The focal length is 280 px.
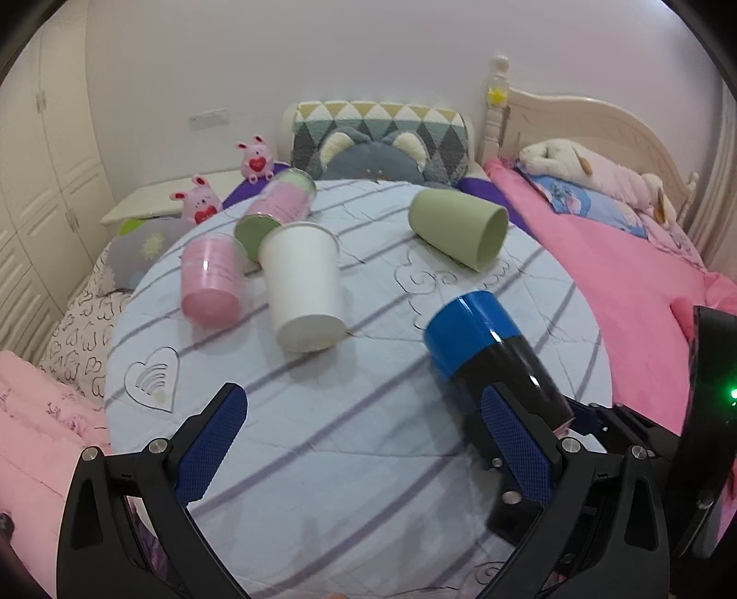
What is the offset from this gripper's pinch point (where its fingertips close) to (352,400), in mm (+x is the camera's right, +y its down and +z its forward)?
(-7, 35, 65)

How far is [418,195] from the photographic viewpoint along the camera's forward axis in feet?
1.038

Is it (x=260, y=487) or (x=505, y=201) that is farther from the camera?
(x=505, y=201)

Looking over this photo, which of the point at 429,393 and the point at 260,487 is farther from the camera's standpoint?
the point at 429,393

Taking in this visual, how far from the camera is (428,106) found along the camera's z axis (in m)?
0.960

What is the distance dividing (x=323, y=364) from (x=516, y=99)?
1.279 meters

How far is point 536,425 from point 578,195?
1.155m

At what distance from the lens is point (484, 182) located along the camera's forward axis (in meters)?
0.889

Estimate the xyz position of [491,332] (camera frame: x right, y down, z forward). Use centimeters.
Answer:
(7.8, 1.8, 15.9)

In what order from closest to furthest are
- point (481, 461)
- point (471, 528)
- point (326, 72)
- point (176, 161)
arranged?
point (471, 528) → point (481, 461) → point (326, 72) → point (176, 161)

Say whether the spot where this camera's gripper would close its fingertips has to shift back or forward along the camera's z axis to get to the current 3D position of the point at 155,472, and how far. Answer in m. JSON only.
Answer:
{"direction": "back", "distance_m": 0.080}

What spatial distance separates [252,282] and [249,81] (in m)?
1.213

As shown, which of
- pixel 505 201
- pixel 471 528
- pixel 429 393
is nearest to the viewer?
pixel 471 528

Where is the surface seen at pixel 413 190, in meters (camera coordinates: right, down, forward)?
(0.088, -0.191, 0.451)

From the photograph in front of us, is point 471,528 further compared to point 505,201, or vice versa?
point 505,201

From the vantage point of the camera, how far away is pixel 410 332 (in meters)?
0.241

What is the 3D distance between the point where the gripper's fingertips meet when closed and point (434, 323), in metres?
0.076

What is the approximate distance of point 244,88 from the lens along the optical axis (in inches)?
36.46

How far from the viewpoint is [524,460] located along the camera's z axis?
0.229 feet

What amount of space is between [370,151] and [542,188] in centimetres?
65.5

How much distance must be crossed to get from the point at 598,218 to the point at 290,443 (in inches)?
48.66

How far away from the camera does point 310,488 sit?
5.85 inches

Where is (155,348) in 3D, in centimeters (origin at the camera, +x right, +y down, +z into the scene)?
(-19.4, 4.2, 21.3)

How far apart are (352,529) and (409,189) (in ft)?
1.544

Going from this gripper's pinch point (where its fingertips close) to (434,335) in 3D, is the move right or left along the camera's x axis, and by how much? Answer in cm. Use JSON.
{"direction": "right", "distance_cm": 4.8}

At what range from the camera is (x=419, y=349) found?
0.748ft

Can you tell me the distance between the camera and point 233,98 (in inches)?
37.76
